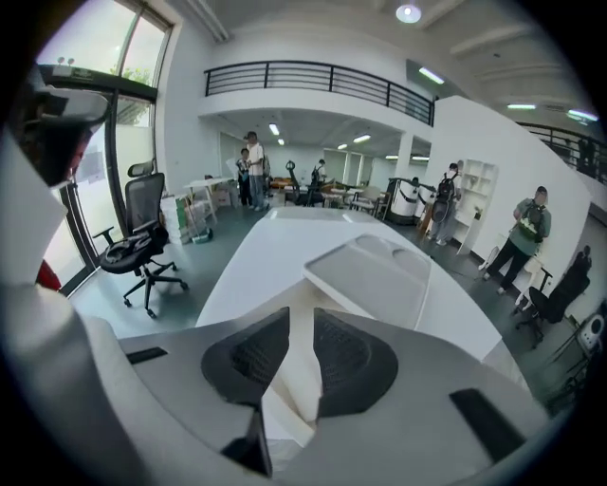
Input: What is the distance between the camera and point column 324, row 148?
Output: Estimated at 5.67m.
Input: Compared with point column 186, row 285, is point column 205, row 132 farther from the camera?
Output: Yep.
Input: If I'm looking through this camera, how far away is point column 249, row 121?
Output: I'd say 3.43m.
